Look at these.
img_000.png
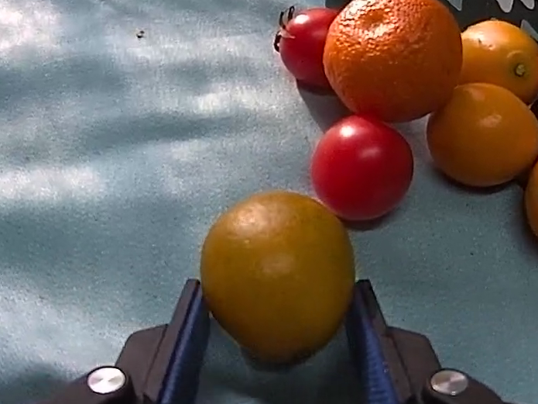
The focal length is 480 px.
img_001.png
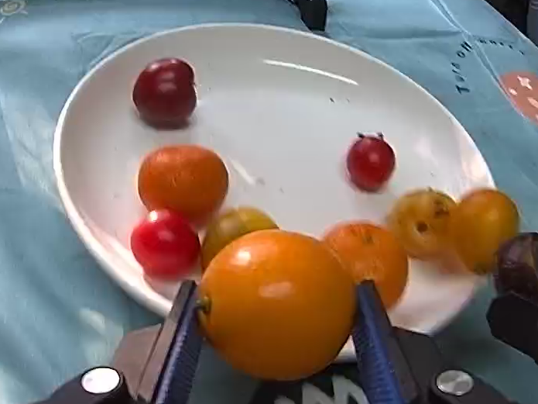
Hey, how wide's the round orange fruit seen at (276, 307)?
0.037m
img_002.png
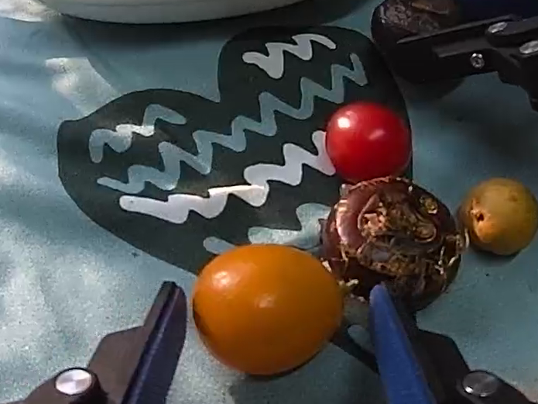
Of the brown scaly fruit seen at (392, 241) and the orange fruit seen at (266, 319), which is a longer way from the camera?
the brown scaly fruit
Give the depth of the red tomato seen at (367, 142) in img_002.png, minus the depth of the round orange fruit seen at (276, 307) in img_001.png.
0.055m
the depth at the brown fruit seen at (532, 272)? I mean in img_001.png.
0.143m
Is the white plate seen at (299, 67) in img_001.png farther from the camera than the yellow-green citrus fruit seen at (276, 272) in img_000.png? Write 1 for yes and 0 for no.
1
